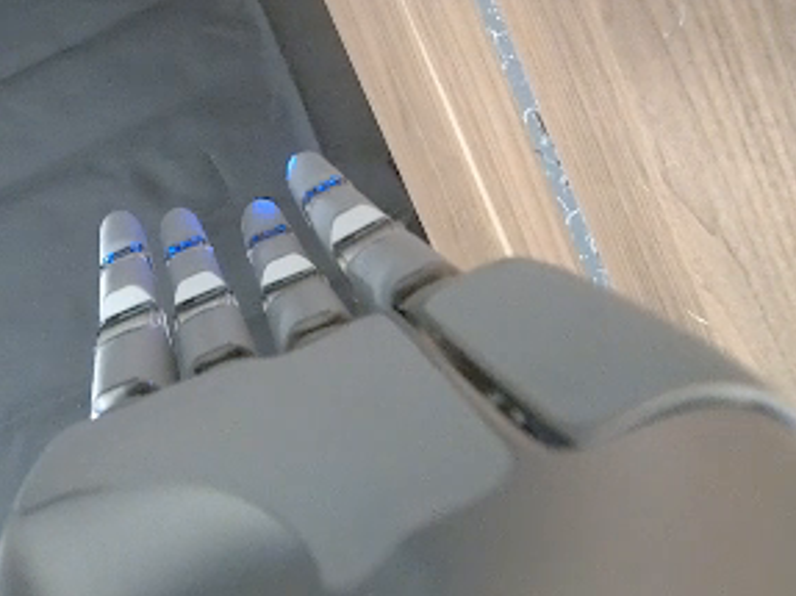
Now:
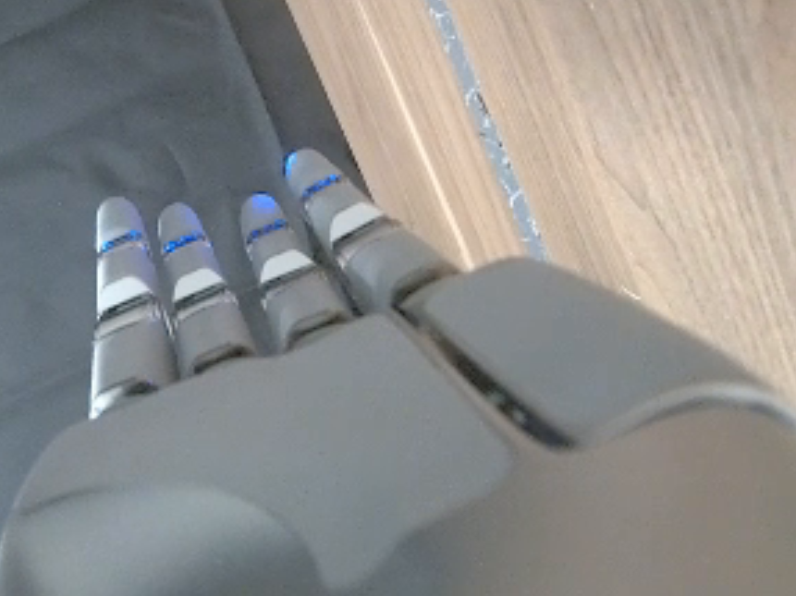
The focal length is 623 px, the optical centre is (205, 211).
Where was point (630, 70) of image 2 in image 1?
[705, 99]
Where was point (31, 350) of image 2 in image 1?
[75, 355]
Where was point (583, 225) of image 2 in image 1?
[647, 247]
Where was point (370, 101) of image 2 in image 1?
[417, 113]
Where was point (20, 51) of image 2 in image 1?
[67, 62]
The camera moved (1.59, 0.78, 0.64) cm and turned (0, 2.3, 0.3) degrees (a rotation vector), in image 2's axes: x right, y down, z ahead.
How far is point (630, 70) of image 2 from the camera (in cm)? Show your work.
Match in image 1: (705, 99)
Lens distortion: small, but non-square pixels can throw off triangulation
Estimated depth ≈ 20.3 cm
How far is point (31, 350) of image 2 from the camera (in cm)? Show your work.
Match in image 1: (75, 355)
Lens distortion: small, but non-square pixels can throw off triangulation
Estimated depth ≈ 60.9 cm
